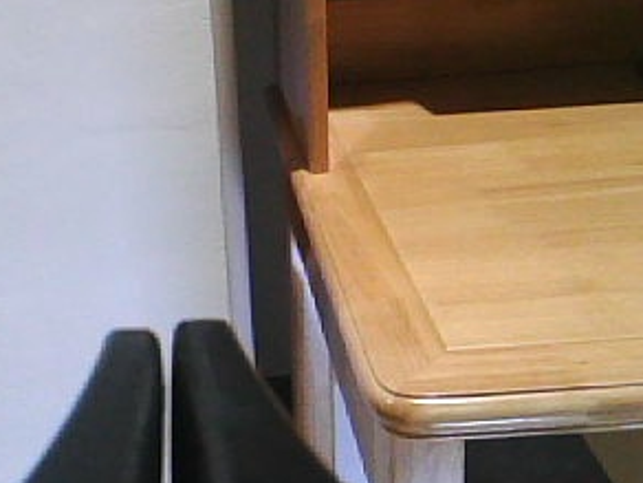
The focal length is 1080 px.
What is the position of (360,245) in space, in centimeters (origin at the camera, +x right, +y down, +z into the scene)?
(2.4, 0.3, 69.8)

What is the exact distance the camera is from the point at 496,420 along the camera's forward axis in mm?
550

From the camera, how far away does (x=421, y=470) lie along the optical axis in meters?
0.578

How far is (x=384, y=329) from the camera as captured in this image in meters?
0.603

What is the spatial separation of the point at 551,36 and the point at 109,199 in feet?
1.508

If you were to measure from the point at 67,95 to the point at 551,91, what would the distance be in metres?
0.433

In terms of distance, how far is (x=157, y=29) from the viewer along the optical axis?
75.0cm

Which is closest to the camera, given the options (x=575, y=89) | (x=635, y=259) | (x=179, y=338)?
(x=179, y=338)

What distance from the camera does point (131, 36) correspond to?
750 mm

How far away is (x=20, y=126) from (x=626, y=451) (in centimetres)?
44.3

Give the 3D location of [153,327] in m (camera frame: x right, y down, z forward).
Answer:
(-0.130, 0.068, 0.852)

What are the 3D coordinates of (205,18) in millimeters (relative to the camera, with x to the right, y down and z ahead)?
(-79, -155, 750)

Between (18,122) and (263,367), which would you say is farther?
(263,367)

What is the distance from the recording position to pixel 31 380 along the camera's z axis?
86.1 cm

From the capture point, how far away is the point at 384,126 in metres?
0.905

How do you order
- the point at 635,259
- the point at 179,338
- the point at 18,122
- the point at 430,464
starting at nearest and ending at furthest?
1. the point at 179,338
2. the point at 430,464
3. the point at 635,259
4. the point at 18,122

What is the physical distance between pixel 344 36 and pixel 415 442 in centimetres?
53.2

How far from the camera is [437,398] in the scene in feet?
1.802

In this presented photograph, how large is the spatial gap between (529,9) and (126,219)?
44.0 centimetres

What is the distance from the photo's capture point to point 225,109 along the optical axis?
0.779 meters

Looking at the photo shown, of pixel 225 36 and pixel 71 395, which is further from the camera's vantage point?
pixel 71 395

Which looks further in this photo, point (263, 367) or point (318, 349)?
point (263, 367)

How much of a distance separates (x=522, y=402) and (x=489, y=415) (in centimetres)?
1.7
